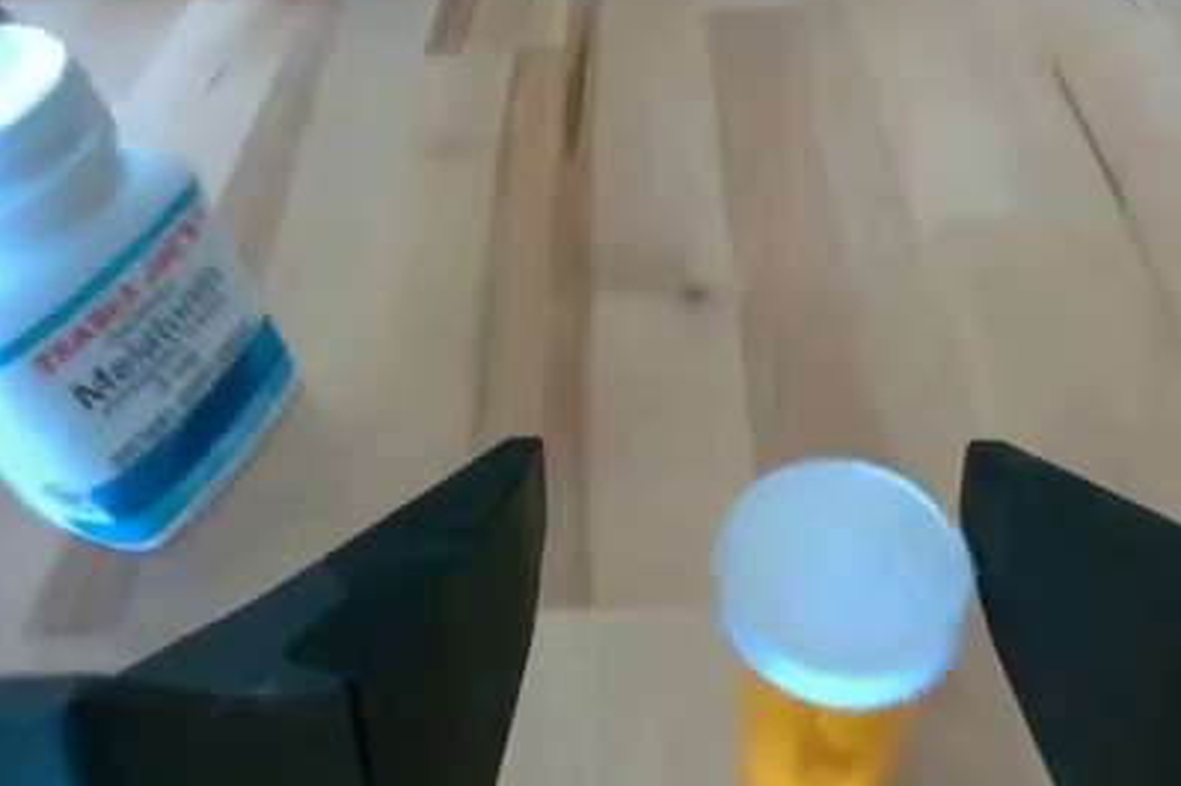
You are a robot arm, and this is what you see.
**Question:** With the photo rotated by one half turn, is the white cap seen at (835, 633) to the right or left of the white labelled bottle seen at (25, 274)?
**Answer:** left

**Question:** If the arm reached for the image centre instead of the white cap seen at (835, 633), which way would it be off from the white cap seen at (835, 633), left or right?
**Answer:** left

